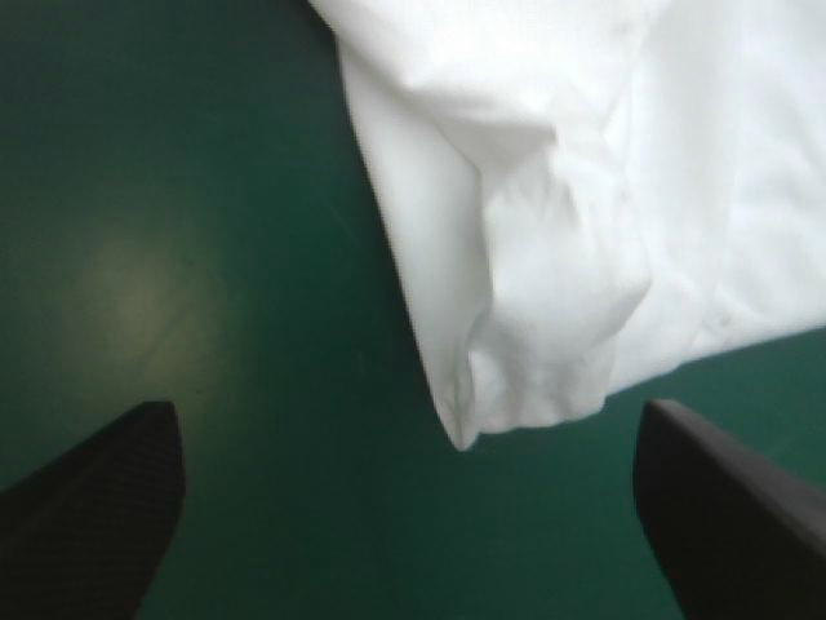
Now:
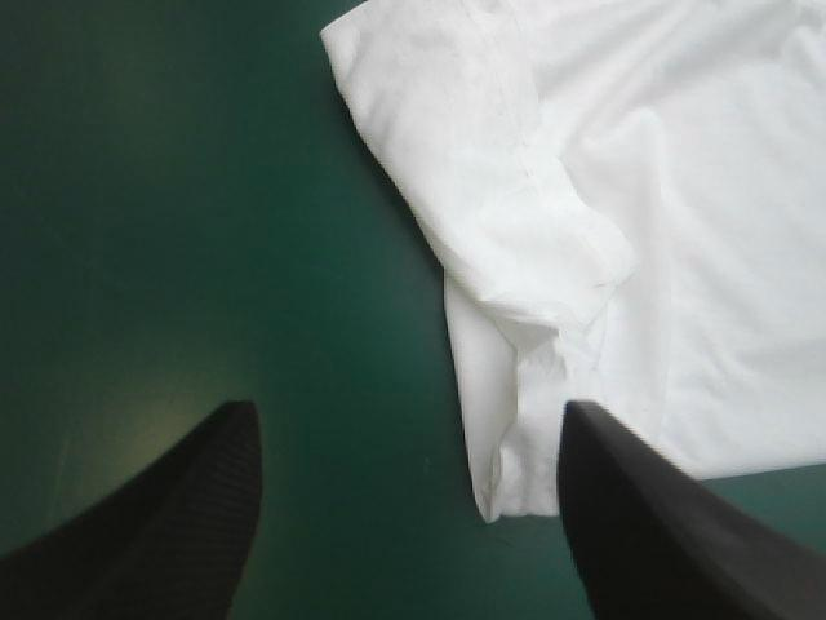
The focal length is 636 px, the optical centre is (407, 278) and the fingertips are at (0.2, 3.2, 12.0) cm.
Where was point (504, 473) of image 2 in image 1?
[478, 389]
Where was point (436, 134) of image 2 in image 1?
out of view
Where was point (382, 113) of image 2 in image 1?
out of view
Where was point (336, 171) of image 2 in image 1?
out of view
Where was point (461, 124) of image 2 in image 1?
out of view
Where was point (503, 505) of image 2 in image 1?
[481, 424]
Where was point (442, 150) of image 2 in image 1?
out of view
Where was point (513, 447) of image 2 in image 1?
[489, 350]
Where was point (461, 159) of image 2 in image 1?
out of view
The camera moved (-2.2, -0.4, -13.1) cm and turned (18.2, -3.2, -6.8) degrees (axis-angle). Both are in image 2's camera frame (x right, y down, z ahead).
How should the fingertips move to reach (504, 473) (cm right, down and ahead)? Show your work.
Same point in image 1: (478, 389)
Lens distortion: small
Corrected for the turn = (478, 389) rotated by (-18.2, 3.2, 6.8) degrees = (497, 630)
Disparity in y = 630 − 473 = 157 px
Pixels from centre = 630 − 278 = 352 px
Depth = (focal length × move down − pixels from centre × move ahead) / disparity = (636 × (-0.4) − 352 × (-13.1)) / 157 = (-254.4 − (-4611.2)) / 157 = 4356.8 / 157 = 27.8 cm
Right of the camera = (x − centre x) × depth / focal length = (504 − 407) × 27.8 / 636 = 4.2 cm
Down from the camera = (y − centre y) × depth / focal length = (473 − 278) × 27.8 / 636 = 8.5 cm
From the fingertips = (right, down, depth) − fingertips = (4.2, 8.5, 27.8) − (0.2, 3.2, 12.0) = (4.0, 5.3, 15.8) cm
Would closing now pinch that exact spot? no
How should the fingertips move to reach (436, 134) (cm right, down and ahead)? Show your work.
Same point in image 1: out of view, so can't triangulate
Estimated depth ≈ 31.5 cm
Right of the camera = (x − centre x) × depth / focal length = (436 − 407) × 31.5 / 636 = 1.4 cm
Down from the camera = (y − centre y) × depth / focal length = (134 − 278) × 31.5 / 636 = -7.1 cm
From the fingertips = (right, down, depth) − fingertips = (1.4, -7.1, 31.5) − (0.2, 3.2, 12.0) = (1.2, -10.3, 19.5) cm
Would closing now pinch that exact spot? no
